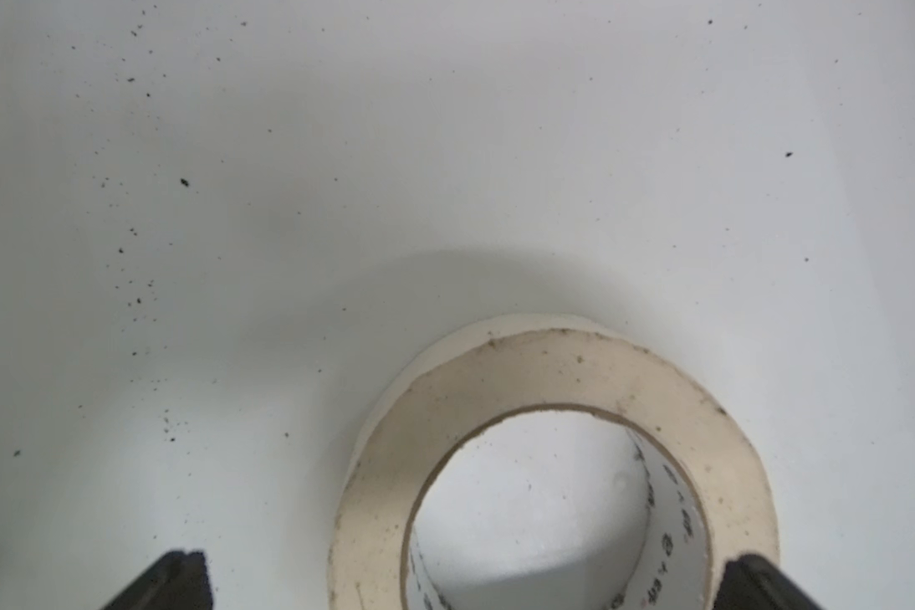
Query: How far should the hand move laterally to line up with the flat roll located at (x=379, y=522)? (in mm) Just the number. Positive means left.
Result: 23
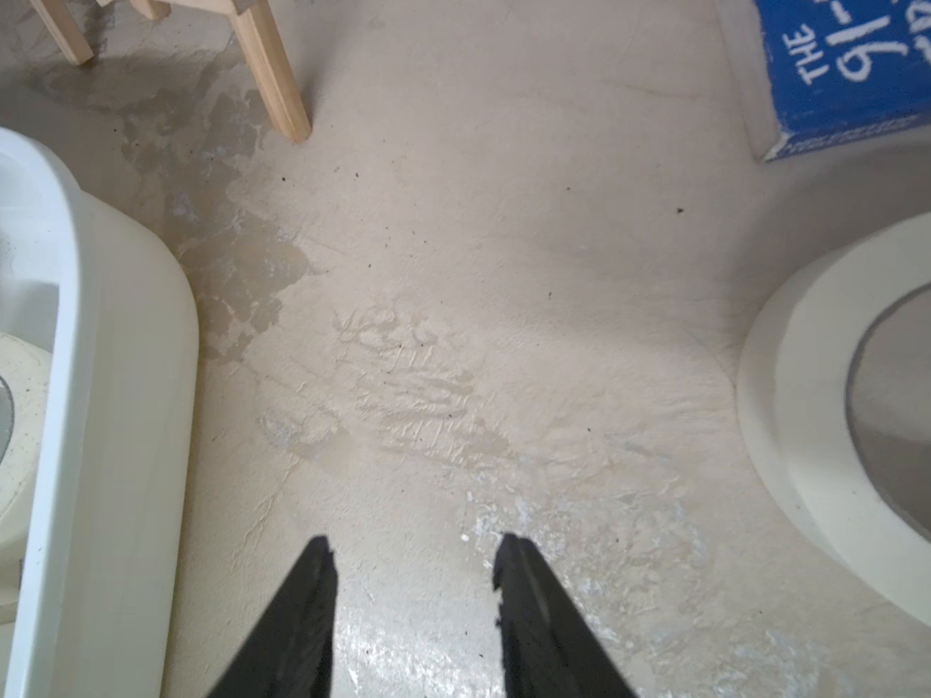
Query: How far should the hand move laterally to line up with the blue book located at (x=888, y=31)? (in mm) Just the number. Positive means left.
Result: -156
